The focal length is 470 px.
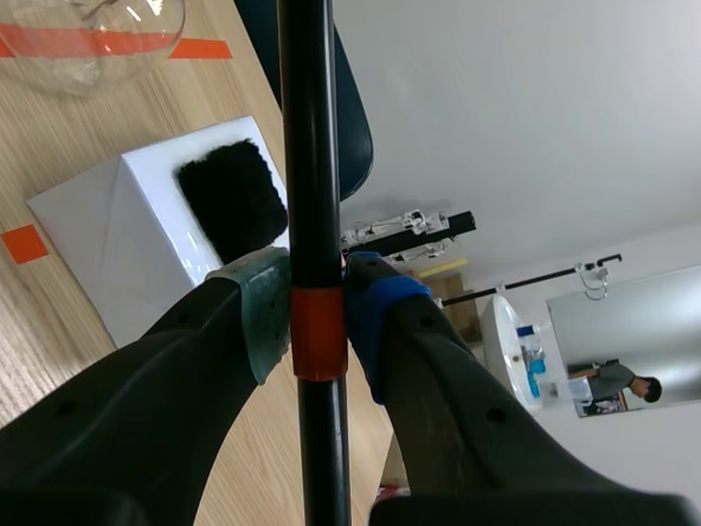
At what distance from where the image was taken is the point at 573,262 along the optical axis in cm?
245.1

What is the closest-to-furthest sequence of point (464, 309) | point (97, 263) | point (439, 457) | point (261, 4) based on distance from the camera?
1. point (439, 457)
2. point (97, 263)
3. point (261, 4)
4. point (464, 309)

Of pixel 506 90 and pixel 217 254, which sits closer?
pixel 217 254

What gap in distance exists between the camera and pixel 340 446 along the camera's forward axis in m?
0.11

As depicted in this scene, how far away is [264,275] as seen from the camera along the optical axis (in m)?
0.10

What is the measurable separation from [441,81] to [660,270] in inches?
59.91

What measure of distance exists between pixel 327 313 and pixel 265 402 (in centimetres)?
34.8

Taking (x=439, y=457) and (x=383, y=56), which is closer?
(x=439, y=457)

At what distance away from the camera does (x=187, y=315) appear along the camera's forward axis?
0.279 ft

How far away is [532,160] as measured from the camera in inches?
71.98

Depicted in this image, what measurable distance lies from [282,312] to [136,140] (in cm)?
30.7

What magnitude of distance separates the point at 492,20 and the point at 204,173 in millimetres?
1346

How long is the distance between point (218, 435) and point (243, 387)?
11mm

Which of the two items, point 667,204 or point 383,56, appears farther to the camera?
point 667,204

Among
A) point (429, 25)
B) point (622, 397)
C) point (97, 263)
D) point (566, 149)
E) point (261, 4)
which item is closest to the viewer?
point (97, 263)

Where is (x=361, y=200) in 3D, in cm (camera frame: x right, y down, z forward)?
(5.1, -28.3, 210.5)

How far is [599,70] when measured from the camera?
1.45 m

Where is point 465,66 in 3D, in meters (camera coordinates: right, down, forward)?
(0.376, -0.640, 1.483)

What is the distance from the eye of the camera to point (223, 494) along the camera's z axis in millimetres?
352

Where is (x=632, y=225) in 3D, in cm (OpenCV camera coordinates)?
(133.0, -17.6, 213.0)

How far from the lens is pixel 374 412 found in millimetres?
625

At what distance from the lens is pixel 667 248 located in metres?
2.21

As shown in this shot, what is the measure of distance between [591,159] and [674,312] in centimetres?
97.1
